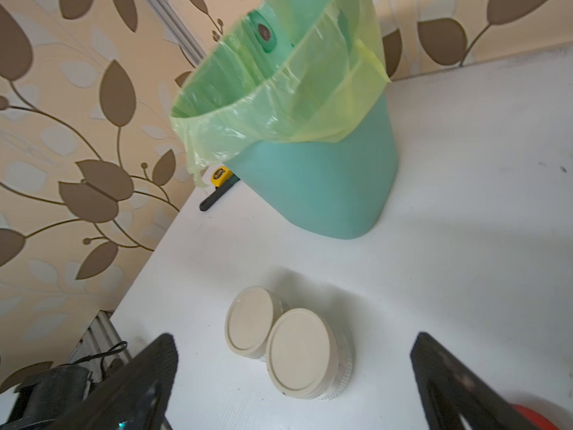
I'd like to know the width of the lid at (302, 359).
It's about 8.3 centimetres across.
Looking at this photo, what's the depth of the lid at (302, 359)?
Approximately 25.8 centimetres.
